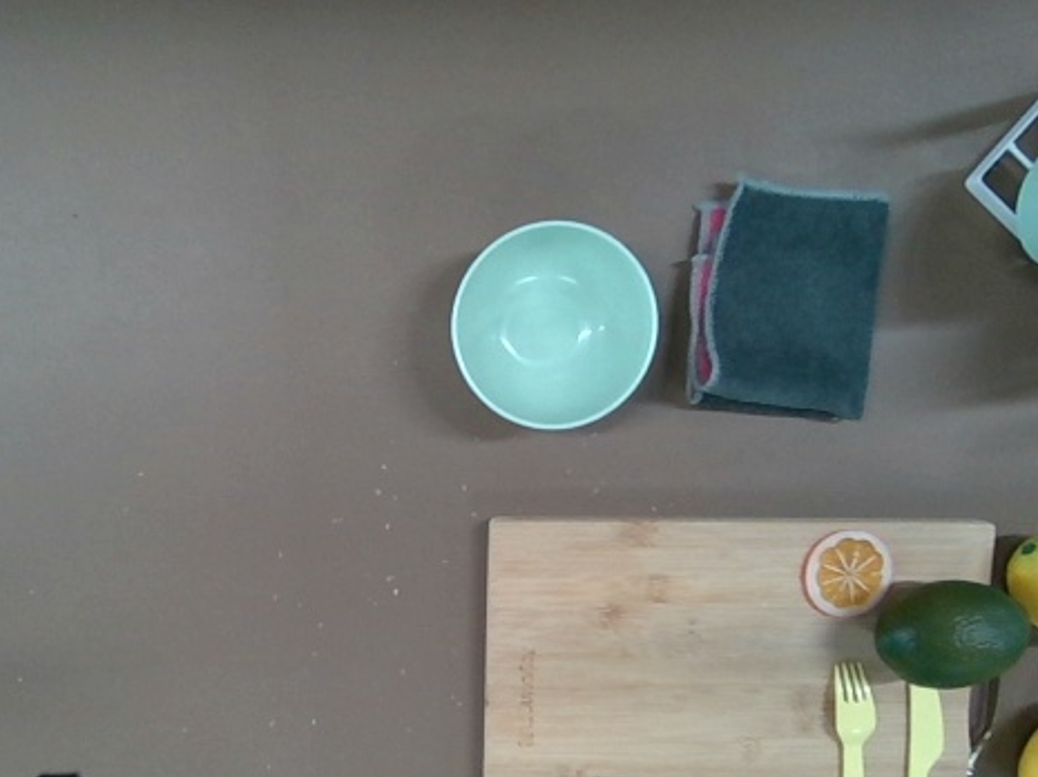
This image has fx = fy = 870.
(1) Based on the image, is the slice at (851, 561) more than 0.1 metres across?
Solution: No
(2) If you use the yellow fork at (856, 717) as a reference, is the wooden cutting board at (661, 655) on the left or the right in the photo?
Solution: left
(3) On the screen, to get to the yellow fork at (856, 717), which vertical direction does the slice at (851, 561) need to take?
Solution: down
